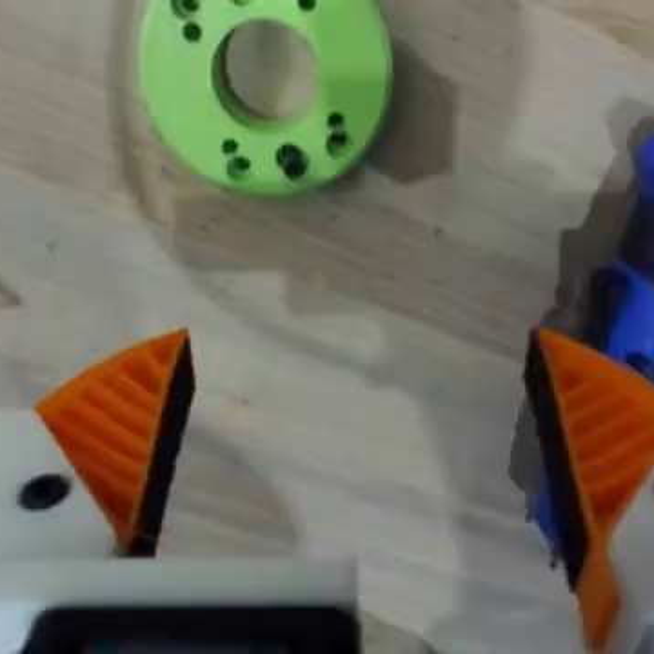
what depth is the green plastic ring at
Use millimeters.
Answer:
about 233 mm
